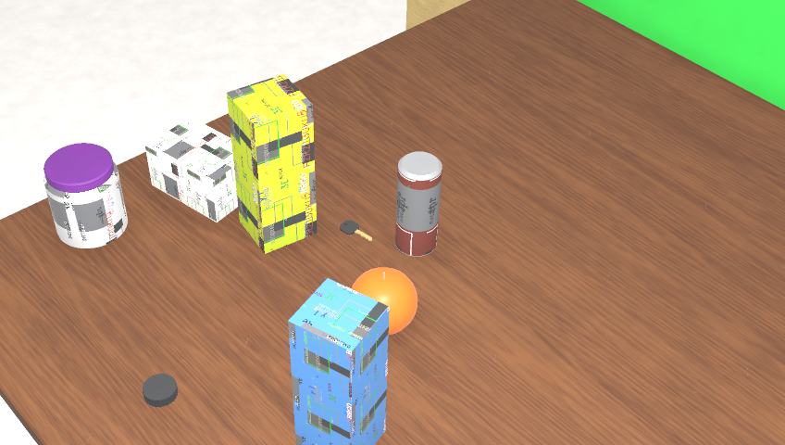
How far away does the can at <417, 203> sit from the point where this was shot? (in centimetres) Tell me briefly.
Maybe 124.6cm.
dist the box at <339, 367> to the key at <353, 229>? (in centimetres) Tell me briefly.
39.7cm
How far is the can at <417, 203> away from the cap at <159, 390>? (in centimetres) Tell me briefly.
That's roughly 37.0cm.
